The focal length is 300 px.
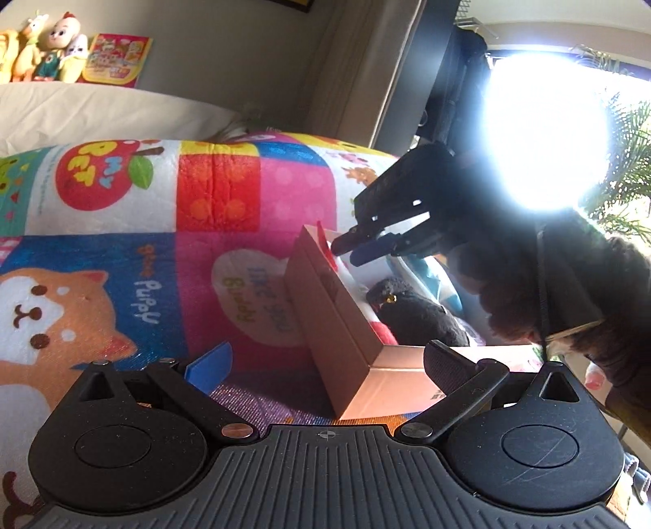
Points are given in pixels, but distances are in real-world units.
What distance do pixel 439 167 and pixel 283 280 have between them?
0.715 ft

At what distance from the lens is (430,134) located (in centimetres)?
143.1

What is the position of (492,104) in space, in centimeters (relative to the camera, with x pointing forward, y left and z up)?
(150.5, -104.7, 103.6)

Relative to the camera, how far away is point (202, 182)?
1.029ft

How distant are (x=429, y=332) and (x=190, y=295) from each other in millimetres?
205

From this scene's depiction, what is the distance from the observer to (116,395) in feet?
0.210

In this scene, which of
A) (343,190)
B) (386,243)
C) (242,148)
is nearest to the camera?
(386,243)

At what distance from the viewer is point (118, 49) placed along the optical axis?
677mm

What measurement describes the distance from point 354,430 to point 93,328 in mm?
205

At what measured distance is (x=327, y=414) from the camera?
0.619 ft

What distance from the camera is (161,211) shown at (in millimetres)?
296

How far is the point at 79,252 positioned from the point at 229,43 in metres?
1.042

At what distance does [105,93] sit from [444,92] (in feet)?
5.012

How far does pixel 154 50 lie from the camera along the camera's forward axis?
2.480ft

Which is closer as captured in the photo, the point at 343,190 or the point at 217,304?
the point at 217,304

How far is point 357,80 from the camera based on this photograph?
681 millimetres

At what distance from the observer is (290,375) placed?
0.213 metres

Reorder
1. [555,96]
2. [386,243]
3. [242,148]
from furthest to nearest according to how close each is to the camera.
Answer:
[555,96]
[242,148]
[386,243]

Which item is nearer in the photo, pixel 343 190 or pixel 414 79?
pixel 343 190

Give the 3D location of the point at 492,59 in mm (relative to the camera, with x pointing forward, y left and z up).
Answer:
(1588, -1222, 1535)

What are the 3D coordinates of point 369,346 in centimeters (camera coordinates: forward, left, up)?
(17.5, -2.5, -4.6)

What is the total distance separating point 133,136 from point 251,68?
1.713ft
